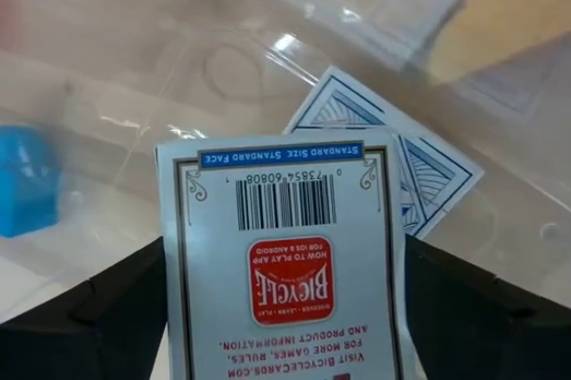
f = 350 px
> In the picture, is the white card pack further left or further right than the blue block at 12,194?
Right.
> Looking at the white card pack, would the blue block at 12,194 have to come closer to the camera or go farther from it to end up there?
Closer.
